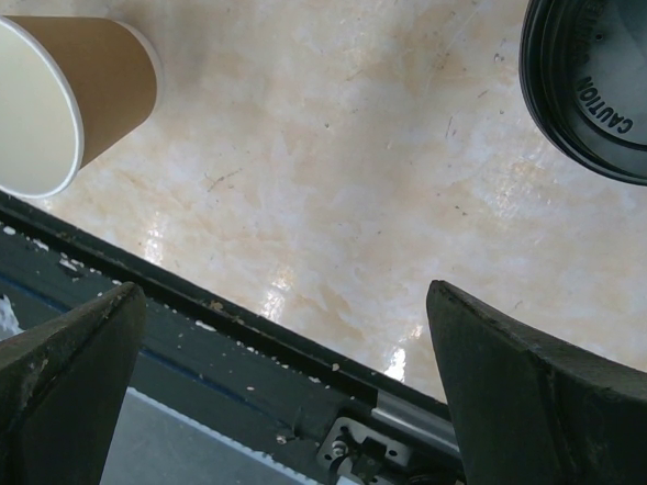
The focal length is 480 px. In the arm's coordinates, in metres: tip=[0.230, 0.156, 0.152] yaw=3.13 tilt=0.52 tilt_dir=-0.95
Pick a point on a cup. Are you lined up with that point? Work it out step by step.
Cup: at (43, 81)
Where the gripper would land: (368, 158)
Offset right in the image ≈ -0.128 m
Offset up in the image ≈ 0.049 m
Image right, in the arm's axes = (cos(yaw), sin(yaw)) = (cos(3.13), sin(3.13)) = (-1.000, 0.012)
Image up, in the arm's axes = (-sin(yaw), cos(yaw)) = (-0.012, -1.000)
Move = offset right × image right + offset up × image up = -0.128 × (-1.000, 0.012) + 0.049 × (-0.012, -1.000) = (0.127, -0.051) m
New position = tip + move = (0.230, 0.156) + (0.127, -0.051) = (0.357, 0.105) m
Distance to move = √(0.127² + (-0.051)²) = 0.137 m
Lined up (within 0.02 m)? 0.137 ≥ 0.02, so no
